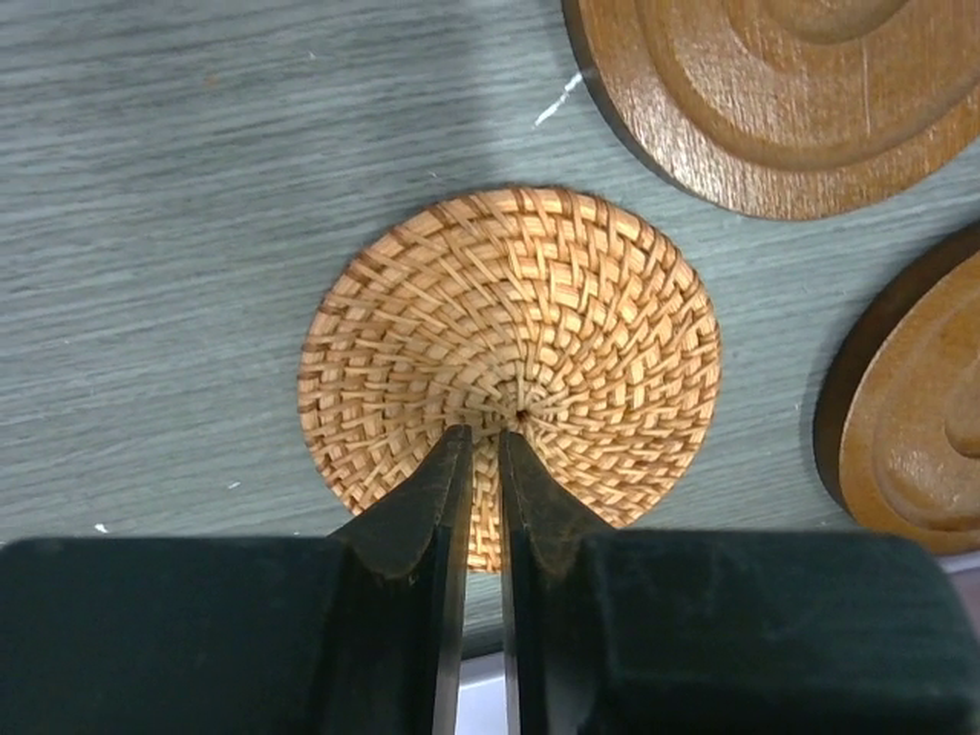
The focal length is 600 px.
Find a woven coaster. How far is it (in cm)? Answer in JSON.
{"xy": [536, 313], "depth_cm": 14.1}
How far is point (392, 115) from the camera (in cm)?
12.3
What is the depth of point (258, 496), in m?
0.157
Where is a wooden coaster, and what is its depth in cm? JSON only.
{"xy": [896, 424], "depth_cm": 16.6}
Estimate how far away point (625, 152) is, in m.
0.133
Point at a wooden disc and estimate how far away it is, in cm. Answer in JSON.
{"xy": [781, 107], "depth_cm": 12.5}
